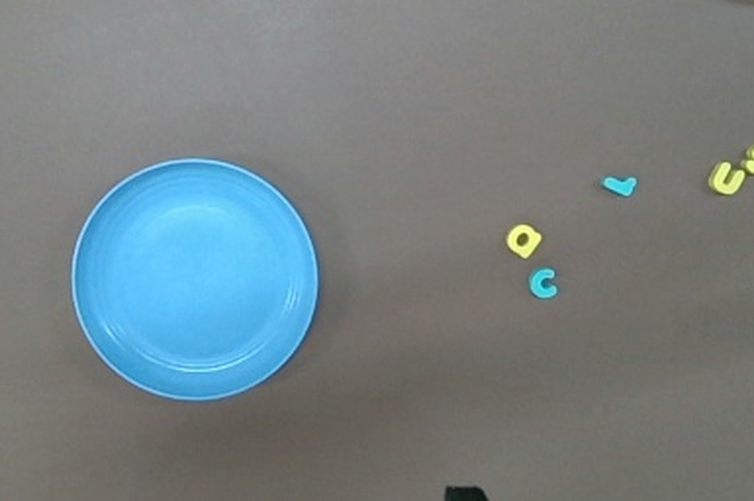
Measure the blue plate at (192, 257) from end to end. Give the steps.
Actual span ~ 19.7 cm
Endpoints: (86, 334), (303, 225)
Apparent span = sqrt((303 - 86)**2 + (334 - 225)**2) = 243 px
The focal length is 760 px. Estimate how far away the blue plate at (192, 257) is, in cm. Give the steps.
Distance from the camera = focal length * actual span / apparent span = 760 * 19.7 / 243 = 61.6 cm
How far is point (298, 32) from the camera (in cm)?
61.6
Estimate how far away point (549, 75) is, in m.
0.625
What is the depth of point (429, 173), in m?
0.631
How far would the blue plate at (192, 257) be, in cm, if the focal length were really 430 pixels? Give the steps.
Distance from the camera = focal length * actual span / apparent span = 430 * 19.7 / 243 = 34.9 cm
